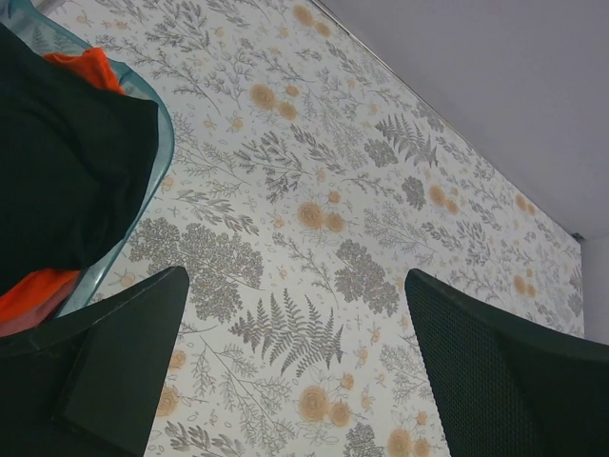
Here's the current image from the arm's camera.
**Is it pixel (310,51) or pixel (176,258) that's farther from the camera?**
pixel (310,51)

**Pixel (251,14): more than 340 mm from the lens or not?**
yep

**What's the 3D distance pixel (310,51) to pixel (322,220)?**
289 mm

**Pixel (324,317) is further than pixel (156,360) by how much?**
359 mm

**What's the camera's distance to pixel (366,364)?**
495 mm

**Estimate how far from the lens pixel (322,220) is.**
522 mm

